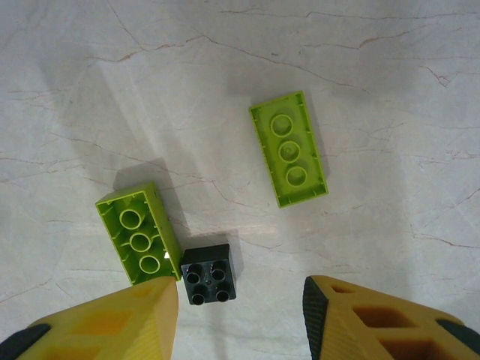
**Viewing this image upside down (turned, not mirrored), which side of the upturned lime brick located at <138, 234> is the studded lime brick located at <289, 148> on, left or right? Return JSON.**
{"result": "left"}

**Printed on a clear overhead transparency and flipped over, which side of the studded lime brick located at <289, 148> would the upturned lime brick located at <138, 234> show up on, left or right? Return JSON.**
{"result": "right"}

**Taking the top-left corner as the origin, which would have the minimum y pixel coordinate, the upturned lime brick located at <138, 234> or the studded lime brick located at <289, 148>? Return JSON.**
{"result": "the studded lime brick"}

